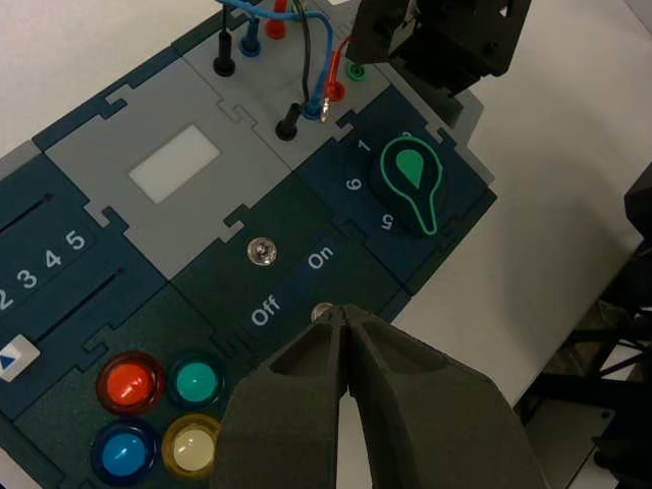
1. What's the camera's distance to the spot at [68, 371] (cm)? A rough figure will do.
Maybe 22 cm.
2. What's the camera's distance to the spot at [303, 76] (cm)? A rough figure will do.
Maybe 29 cm.
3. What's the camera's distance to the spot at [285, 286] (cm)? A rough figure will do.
Maybe 26 cm.
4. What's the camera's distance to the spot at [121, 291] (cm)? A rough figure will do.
Maybe 23 cm.
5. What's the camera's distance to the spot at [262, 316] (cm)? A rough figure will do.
Maybe 25 cm.
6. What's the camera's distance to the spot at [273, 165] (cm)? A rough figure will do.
Maybe 27 cm.
